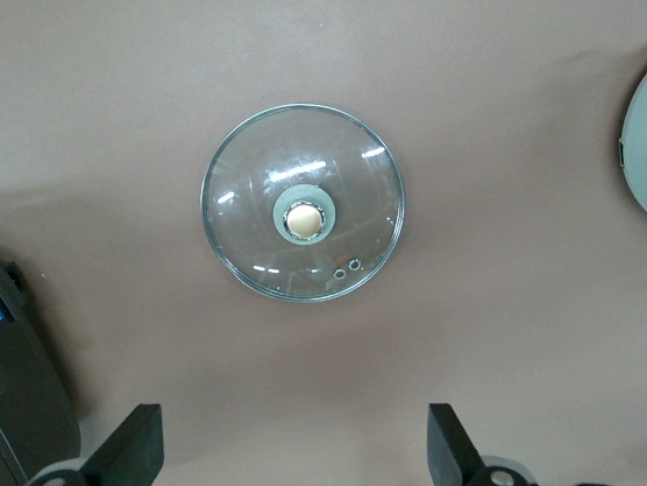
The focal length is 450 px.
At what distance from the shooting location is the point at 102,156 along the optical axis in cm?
51.3

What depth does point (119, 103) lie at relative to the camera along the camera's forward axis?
1.630 ft

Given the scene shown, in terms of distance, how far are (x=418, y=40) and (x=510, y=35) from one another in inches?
4.00

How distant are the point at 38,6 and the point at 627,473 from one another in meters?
0.980

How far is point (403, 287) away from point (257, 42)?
0.333m

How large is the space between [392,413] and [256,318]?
234 millimetres

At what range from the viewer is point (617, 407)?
2.083 ft

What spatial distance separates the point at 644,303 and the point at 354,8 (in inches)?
20.58

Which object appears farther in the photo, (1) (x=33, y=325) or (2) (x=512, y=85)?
(1) (x=33, y=325)

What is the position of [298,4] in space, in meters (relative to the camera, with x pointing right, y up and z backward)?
(-0.026, 0.252, -0.475)

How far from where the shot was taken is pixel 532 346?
0.602m

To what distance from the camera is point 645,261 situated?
0.572m

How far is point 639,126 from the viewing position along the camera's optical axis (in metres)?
0.485

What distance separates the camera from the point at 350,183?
0.526m

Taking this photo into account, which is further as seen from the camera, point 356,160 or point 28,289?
point 28,289

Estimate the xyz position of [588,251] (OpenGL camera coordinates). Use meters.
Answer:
(0.335, -0.010, -0.565)

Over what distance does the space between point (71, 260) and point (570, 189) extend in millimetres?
612

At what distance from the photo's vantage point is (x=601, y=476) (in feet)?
2.197

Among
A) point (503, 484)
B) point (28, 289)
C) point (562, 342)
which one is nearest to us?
point (503, 484)

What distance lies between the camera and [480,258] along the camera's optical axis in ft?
1.848

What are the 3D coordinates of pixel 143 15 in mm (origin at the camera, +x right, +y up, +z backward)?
(-190, 239, -473)

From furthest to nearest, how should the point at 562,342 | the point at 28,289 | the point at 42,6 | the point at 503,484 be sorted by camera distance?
the point at 562,342 → the point at 28,289 → the point at 42,6 → the point at 503,484

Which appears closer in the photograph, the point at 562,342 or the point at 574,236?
the point at 574,236
